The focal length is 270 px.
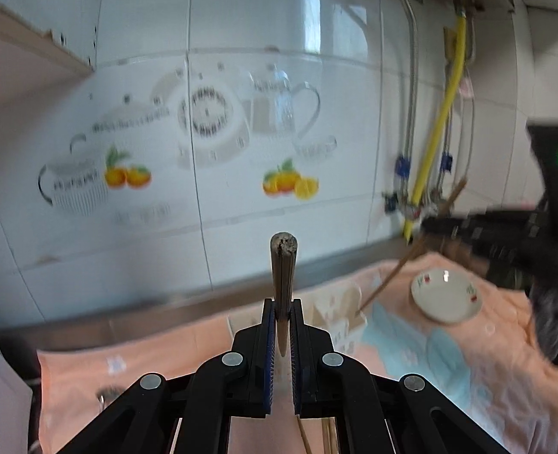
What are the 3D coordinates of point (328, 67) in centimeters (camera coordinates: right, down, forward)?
(7.6, -25.1, 35.5)

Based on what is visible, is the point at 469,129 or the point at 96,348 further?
the point at 469,129

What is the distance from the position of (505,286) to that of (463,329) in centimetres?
22.0

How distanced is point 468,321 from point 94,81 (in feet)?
2.55

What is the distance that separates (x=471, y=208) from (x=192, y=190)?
67.5cm

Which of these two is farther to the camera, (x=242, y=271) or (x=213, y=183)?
(x=242, y=271)

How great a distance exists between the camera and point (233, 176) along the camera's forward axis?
36.9 cm

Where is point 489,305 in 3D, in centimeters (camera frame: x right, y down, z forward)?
(48.1, 17.1, 44.0)

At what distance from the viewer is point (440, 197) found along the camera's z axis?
1.725 feet

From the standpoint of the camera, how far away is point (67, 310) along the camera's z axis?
0.32 meters

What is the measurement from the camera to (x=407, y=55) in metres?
0.40

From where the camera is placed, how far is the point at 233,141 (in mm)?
349

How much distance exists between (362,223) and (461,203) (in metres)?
0.35

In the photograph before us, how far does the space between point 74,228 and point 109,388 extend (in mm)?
255

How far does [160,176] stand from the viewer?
324mm

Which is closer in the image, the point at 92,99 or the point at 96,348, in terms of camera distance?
the point at 92,99

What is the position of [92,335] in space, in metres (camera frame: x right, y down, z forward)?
(-0.314, 0.176, 0.334)

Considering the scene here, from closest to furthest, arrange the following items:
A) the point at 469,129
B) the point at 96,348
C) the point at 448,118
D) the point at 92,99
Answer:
the point at 92,99 < the point at 96,348 < the point at 448,118 < the point at 469,129

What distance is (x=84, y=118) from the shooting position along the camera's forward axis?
9.68 inches

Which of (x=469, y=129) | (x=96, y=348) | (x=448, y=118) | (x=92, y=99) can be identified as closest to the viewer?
(x=92, y=99)

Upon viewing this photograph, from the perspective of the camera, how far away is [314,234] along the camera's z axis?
1.565 feet

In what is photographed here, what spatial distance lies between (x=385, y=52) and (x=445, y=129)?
22.3 centimetres

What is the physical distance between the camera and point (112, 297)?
0.35 m
